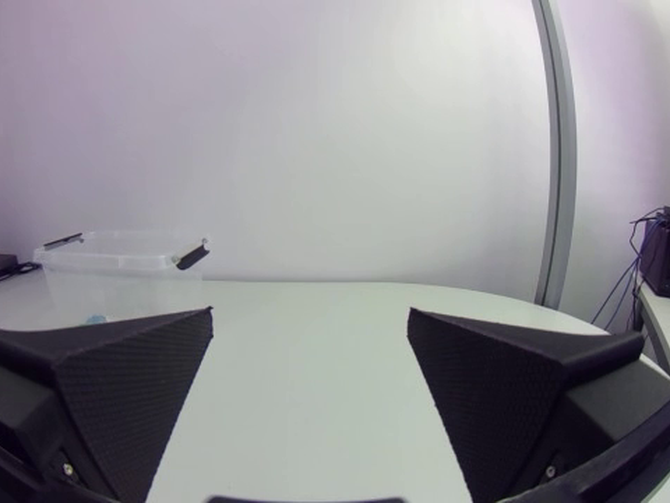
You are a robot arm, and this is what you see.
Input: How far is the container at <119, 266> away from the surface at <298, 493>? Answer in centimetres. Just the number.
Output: 33.6
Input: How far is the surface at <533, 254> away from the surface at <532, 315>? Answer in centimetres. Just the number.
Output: 35.8
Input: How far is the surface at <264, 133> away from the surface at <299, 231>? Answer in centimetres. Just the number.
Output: 26.2
